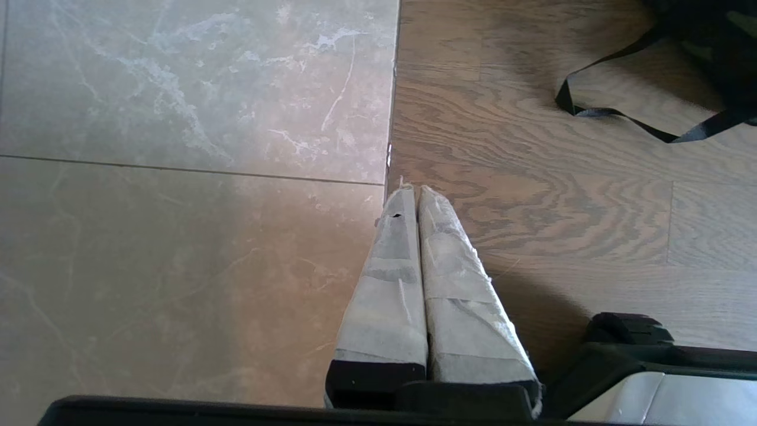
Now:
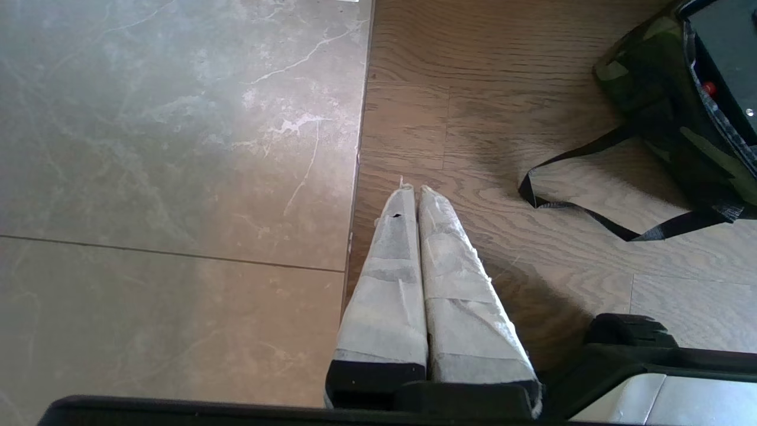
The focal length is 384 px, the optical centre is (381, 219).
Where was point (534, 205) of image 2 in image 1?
[573, 112]
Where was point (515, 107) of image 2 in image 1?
[550, 17]
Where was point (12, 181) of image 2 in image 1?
[47, 104]
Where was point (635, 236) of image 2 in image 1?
[674, 138]
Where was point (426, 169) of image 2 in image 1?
[463, 81]
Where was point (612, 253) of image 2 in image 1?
[651, 161]
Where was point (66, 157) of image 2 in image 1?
[101, 78]
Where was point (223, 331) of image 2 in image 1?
[262, 248]
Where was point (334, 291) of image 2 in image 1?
[374, 204]
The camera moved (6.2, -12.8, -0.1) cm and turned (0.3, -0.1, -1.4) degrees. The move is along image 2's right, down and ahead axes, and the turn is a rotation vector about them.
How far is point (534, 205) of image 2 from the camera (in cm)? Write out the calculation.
In image 1: (573, 112)
Lens distortion: small
With the camera's turn undone = (573, 112) rotated by (-0.3, 0.1, 1.4) degrees = (576, 119)
Shift in y = 119 - 205 = -86 px
Pixels from centre = 119 - 219 = -100 px
Depth = (focal length * move down - pixels from centre * move ahead) / shift = (384 * (-12.8) - (-100) * (-0.1)) / (-86) = (-4915.2 - 10) / (-86) = -4925.2 / (-86) = 57.3 cm
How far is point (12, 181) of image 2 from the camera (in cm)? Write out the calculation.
In image 1: (47, 104)
Lens distortion: small
With the camera's turn undone = (47, 104) rotated by (-0.3, 0.1, 1.4) degrees = (52, 98)
Shift in y = 98 - 181 = -83 px
Pixels from centre = 98 - 219 = -121 px
Depth = (focal length * move down - pixels from centre * move ahead) / shift = (384 * (-12.8) - (-121) * (-0.1)) / (-83) = (-4915.2 - 12.1) / (-83) = -4927.3 / (-83) = 59.4 cm
